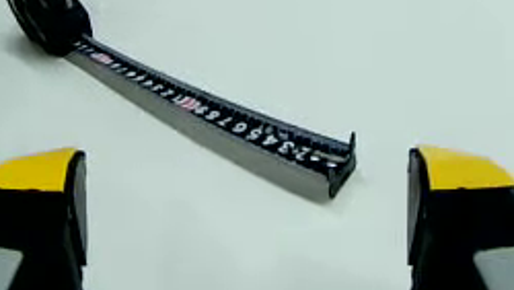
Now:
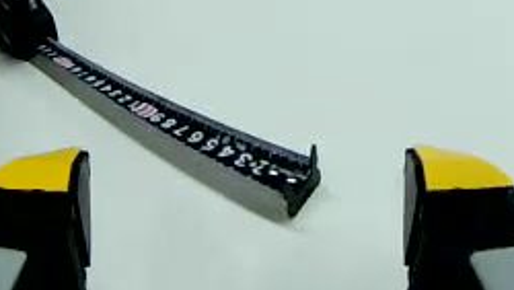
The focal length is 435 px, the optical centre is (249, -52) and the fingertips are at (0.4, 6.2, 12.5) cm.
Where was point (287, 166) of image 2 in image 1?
[328, 152]
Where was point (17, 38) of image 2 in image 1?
[53, 34]
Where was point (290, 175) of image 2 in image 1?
[331, 160]
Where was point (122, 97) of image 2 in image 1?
[164, 91]
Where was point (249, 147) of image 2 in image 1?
[291, 135]
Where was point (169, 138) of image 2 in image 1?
[214, 129]
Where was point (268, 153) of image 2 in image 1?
[309, 140]
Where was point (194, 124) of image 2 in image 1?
[237, 115]
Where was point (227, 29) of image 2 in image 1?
[259, 29]
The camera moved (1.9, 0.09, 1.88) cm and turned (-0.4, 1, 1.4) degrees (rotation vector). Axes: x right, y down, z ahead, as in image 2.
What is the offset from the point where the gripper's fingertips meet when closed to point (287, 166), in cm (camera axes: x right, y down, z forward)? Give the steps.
Same point in image 1: (328, 152)
Lens distortion: too large to triangulate
Depth by eye ≈ 16.3 cm
Right of the camera ≈ 1.6 cm
Down from the camera ≈ 9.0 cm
Offset = (right, down, depth) − fingertips = (1.6, 9.0, 16.3) − (0.4, 6.2, 12.5) = (1.2, 2.8, 3.8) cm
Is that point where the fingertips would close? no
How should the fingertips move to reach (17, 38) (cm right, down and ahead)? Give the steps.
Same point in image 1: (53, 34)
Lens distortion: too large to triangulate
Depth by eye ≈ 29.9 cm
Right of the camera ≈ -18.0 cm
Down from the camera ≈ 7.0 cm
Offset = (right, down, depth) − fingertips = (-18.0, 7.0, 29.9) − (0.4, 6.2, 12.5) = (-18.4, 0.8, 17.4) cm
Is that point where the fingertips would close? no
